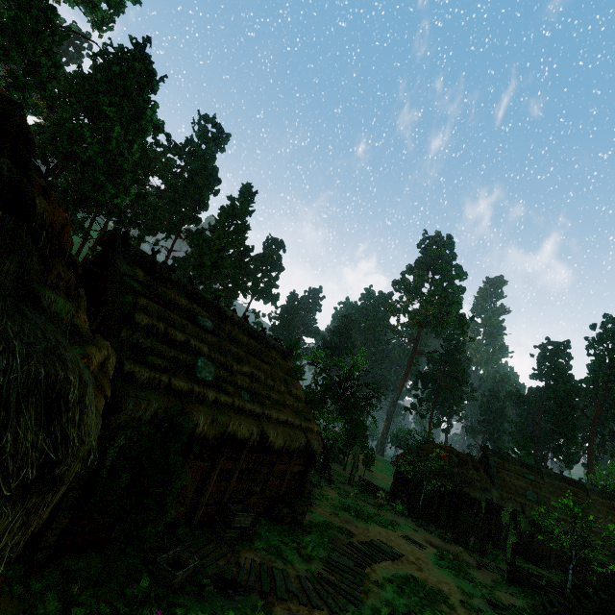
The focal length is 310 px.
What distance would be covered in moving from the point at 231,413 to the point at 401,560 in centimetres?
1156

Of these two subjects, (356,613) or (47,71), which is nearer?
(356,613)

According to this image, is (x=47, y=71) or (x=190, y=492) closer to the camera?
(x=190, y=492)

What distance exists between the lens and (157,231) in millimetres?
45875

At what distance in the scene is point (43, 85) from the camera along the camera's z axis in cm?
2484

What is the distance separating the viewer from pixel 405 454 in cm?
3083

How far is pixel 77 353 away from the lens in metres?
2.76

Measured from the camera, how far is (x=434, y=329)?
65625 millimetres

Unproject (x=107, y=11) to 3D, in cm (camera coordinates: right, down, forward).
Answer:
(-2735, -4046, 4197)

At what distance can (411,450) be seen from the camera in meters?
31.3

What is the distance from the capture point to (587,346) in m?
63.2

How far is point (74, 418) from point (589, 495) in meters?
43.6

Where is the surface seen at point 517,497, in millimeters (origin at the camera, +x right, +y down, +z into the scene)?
(19311, 17455, 28281)

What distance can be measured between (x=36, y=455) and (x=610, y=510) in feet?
144

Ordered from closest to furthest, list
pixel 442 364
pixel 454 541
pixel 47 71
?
pixel 454 541 < pixel 47 71 < pixel 442 364

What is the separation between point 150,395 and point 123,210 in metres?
33.6

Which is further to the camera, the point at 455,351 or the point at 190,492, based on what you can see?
the point at 455,351

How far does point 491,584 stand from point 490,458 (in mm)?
18540

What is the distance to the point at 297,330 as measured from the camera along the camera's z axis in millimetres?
76125

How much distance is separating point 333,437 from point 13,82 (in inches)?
1501

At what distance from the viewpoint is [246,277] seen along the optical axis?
60.8 m

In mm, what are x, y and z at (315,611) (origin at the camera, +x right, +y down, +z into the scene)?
(220, 8198, 8289)

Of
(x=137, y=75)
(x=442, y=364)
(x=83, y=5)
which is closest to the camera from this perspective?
(x=137, y=75)
